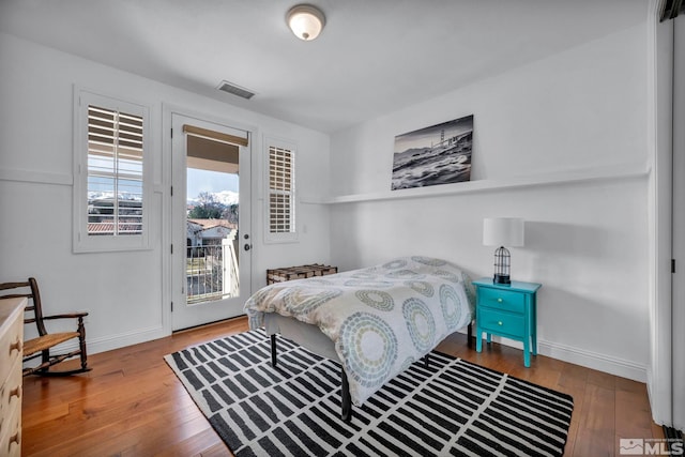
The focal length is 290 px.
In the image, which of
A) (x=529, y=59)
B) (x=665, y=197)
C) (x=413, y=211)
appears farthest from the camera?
(x=413, y=211)

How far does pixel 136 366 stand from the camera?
8.01 feet

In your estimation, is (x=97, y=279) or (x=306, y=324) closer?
(x=306, y=324)

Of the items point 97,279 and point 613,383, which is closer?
point 613,383

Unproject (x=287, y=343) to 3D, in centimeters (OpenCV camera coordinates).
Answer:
(-54, 113, 287)

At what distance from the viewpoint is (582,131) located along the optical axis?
2434 millimetres

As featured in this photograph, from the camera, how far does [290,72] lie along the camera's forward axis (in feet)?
9.28

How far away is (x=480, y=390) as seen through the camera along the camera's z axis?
2.06m

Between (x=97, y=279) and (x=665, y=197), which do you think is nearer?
(x=665, y=197)

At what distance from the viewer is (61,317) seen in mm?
2275

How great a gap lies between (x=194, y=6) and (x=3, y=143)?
1853 mm

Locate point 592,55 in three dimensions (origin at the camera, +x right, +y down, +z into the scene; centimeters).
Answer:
(205, -142, 239)

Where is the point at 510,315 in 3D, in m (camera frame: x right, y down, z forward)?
(1.43, 0.74, 2.49)

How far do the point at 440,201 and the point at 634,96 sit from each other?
5.61 ft

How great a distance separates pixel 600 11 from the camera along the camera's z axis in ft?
6.73

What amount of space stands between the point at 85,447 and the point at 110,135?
8.20ft

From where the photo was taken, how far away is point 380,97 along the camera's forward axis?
340cm

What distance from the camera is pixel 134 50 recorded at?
2473 mm

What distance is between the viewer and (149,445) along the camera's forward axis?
156 cm

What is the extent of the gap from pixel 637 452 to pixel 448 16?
282 cm

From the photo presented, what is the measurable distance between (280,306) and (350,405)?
2.61ft

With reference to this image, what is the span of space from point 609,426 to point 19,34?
4.91m

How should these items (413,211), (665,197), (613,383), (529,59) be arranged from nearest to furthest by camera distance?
(665,197)
(613,383)
(529,59)
(413,211)
